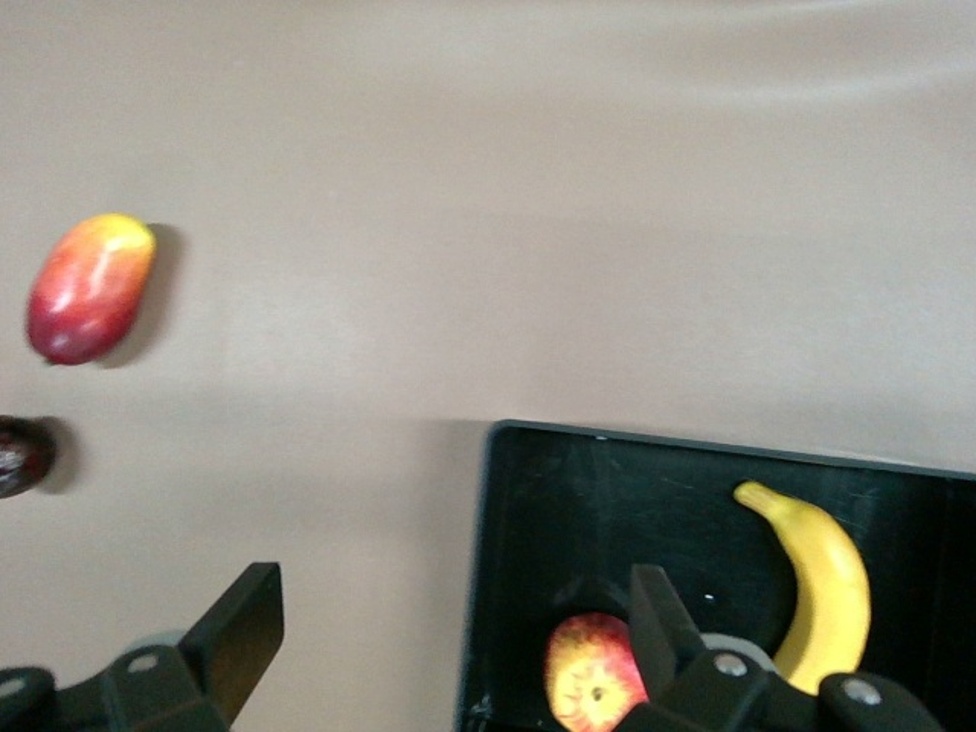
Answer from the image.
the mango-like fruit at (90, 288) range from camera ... 410 millimeters.
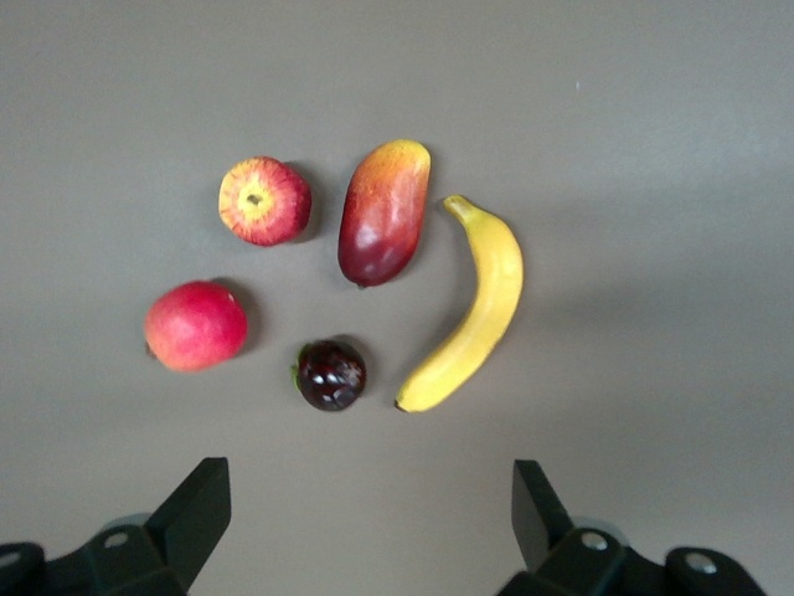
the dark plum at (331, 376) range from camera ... 394 millimeters.
